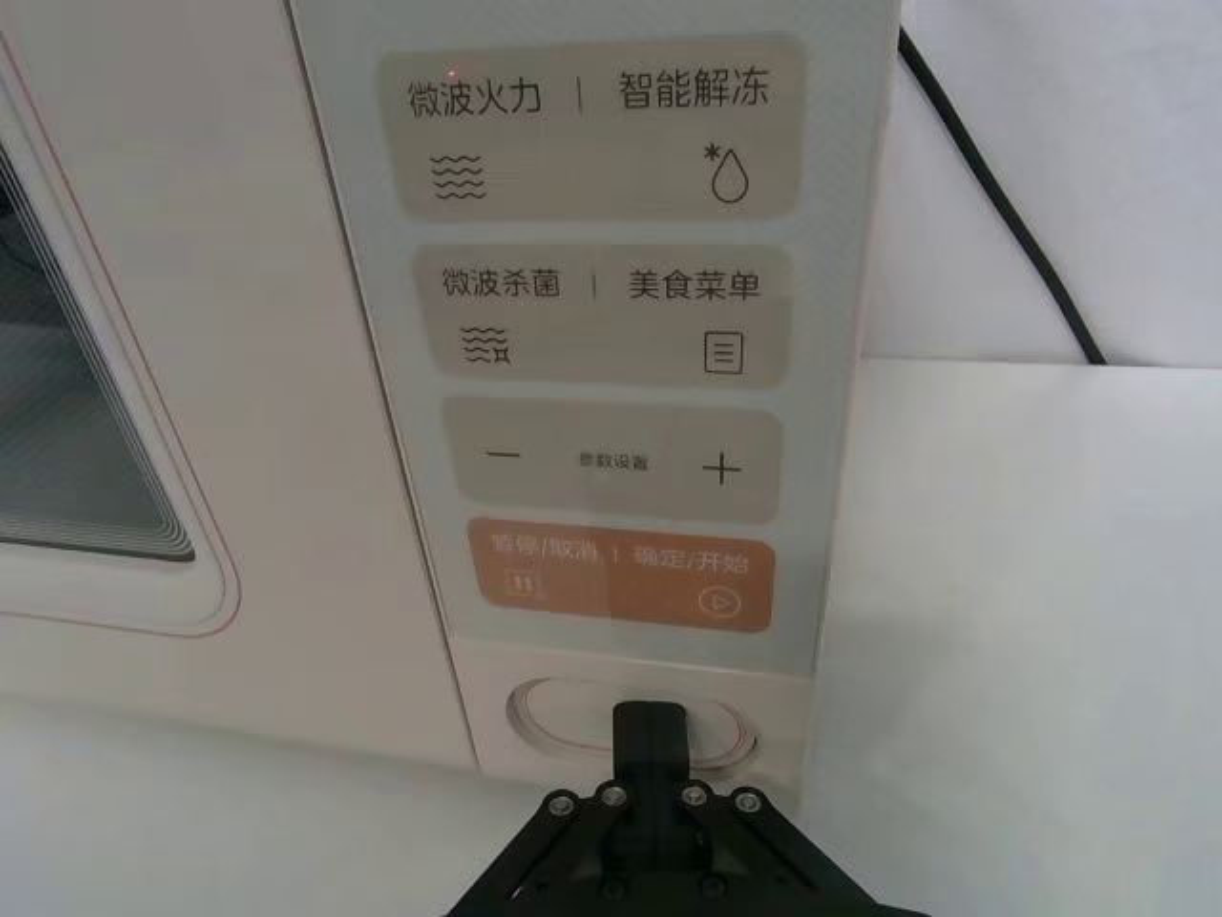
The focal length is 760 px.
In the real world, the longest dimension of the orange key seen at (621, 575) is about 5.8 centimetres.
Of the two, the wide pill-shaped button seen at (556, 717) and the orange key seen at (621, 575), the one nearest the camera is the orange key.
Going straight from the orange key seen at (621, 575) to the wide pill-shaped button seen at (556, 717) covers 4.9 centimetres.
